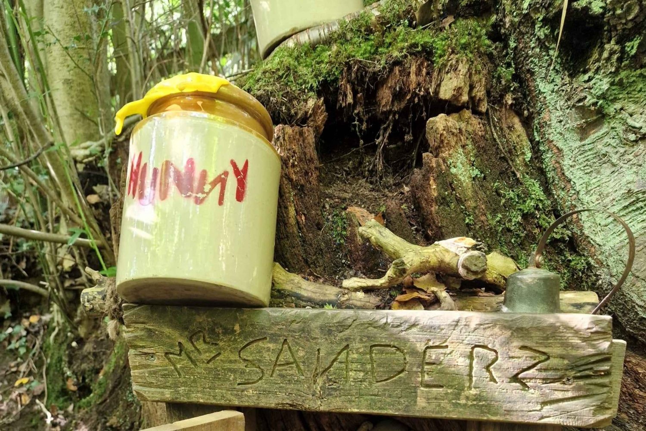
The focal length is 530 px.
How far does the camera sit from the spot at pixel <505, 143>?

86.7 centimeters

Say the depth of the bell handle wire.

62.2 centimeters

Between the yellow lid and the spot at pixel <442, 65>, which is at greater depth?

the spot at pixel <442, 65>

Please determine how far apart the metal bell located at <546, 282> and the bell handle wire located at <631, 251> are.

10.2 centimeters

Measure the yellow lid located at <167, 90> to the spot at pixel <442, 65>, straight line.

44.7 centimeters

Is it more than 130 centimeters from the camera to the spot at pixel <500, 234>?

no

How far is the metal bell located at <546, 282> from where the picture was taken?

63.3 centimeters

